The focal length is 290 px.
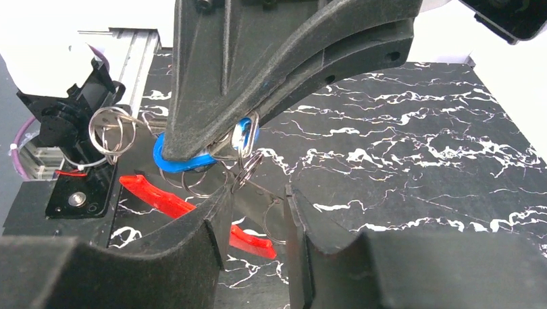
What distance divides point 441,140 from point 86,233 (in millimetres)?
569

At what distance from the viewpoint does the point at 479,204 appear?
44.7 centimetres

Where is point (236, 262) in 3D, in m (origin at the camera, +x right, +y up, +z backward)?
(-0.046, -0.131, -0.354)

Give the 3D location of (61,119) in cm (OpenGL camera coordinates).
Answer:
(-22.5, 3.8, -30.7)

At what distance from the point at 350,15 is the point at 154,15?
0.59 m

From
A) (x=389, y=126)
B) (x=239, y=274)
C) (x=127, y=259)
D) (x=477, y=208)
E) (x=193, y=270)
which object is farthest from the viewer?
(x=389, y=126)

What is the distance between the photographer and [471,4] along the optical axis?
0.429ft

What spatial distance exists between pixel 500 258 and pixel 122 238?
39.6cm

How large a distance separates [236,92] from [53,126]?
11.92 inches

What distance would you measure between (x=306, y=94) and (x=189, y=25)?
0.06 meters

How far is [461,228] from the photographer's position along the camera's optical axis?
1.340 feet

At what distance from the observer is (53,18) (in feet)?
0.86

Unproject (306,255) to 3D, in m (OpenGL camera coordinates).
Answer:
(0.008, -0.026, -0.074)

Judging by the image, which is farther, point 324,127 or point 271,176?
point 324,127

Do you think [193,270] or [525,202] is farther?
[525,202]

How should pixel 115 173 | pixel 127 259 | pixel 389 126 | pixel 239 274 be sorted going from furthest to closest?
pixel 389 126 → pixel 115 173 → pixel 239 274 → pixel 127 259

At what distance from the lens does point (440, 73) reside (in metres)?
0.64

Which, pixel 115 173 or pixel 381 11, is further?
pixel 115 173

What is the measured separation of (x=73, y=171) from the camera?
0.39 m

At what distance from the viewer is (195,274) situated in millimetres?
80

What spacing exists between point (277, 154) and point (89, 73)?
0.27 meters

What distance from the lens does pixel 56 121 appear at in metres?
0.31

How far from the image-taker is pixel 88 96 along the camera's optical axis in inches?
12.45
